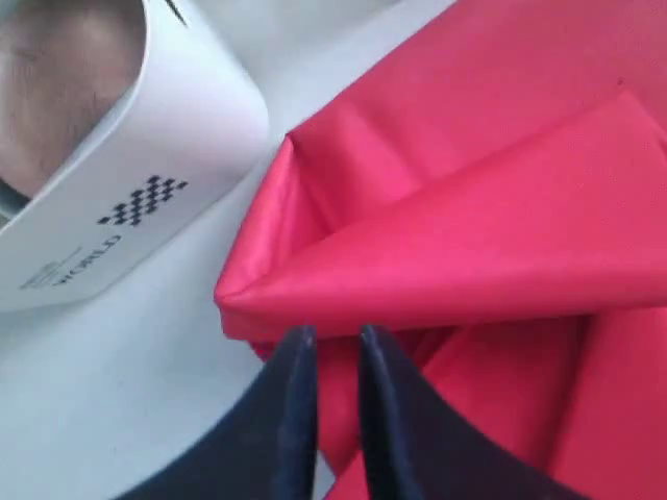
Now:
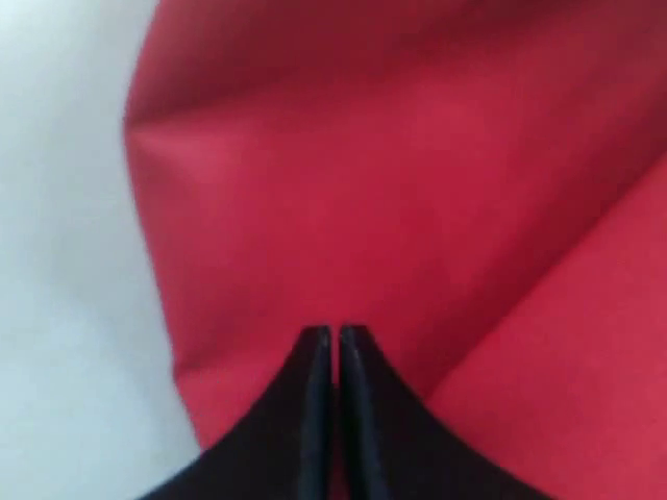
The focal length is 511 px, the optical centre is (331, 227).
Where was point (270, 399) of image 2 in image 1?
on the gripper
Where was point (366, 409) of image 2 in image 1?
on the gripper
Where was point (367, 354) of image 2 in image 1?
on the gripper
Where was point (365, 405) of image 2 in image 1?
on the gripper
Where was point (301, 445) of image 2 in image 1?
on the gripper
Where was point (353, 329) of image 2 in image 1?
on the gripper
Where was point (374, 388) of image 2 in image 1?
on the gripper
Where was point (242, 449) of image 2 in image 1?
on the gripper
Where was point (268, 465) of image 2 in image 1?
on the gripper
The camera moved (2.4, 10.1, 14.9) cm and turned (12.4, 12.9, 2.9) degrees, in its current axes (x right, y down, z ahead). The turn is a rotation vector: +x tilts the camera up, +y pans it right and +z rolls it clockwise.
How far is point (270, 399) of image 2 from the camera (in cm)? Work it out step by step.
In image 1: it moves with the camera, so can't triangulate
Depth by eye ≈ 8.4 cm
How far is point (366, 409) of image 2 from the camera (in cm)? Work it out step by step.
In image 1: it moves with the camera, so can't triangulate
Depth by eye ≈ 8.1 cm
